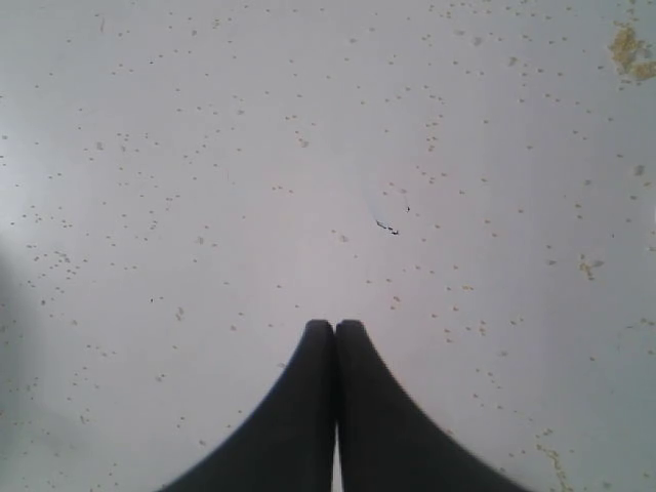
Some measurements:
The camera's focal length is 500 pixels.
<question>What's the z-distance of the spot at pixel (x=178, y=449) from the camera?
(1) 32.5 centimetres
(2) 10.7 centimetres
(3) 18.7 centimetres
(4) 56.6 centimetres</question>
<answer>1</answer>
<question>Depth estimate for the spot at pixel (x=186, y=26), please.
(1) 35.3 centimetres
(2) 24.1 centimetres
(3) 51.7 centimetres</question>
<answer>1</answer>
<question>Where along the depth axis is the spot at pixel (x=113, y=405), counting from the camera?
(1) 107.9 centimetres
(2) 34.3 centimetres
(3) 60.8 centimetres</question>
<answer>2</answer>
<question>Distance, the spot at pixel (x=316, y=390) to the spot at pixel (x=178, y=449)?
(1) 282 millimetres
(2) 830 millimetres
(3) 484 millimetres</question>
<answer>1</answer>
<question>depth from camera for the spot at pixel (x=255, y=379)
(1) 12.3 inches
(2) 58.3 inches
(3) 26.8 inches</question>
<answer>1</answer>
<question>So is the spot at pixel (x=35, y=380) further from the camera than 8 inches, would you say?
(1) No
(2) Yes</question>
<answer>2</answer>
